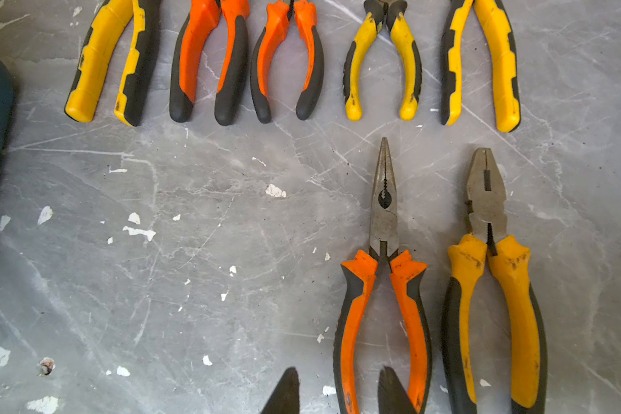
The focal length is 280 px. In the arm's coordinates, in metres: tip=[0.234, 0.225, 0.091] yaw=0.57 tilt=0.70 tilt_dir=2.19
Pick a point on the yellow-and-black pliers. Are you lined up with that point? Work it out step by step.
Yellow-and-black pliers: at (110, 21)
Spot straight below the gripper: (339, 347)
Offset right in the image ≈ -0.183 m
Offset up in the image ≈ 0.223 m
Image right, in the arm's axes = (cos(yaw), sin(yaw)) = (cos(0.57), sin(0.57)) = (0.842, 0.540)
Image up, in the arm's axes = (-sin(yaw), cos(yaw)) = (-0.540, 0.842)
Move = offset right × image right + offset up × image up = -0.183 × (0.842, 0.540) + 0.223 × (-0.540, 0.842) = (-0.275, 0.089) m
Target = tip + move = (0.234, 0.225) + (-0.275, 0.089) = (-0.041, 0.314) m
Length of the move = √((-0.275)² + 0.089²) = 0.289 m
Lined up (within 0.02 m)? 0.289 ≥ 0.02, so no
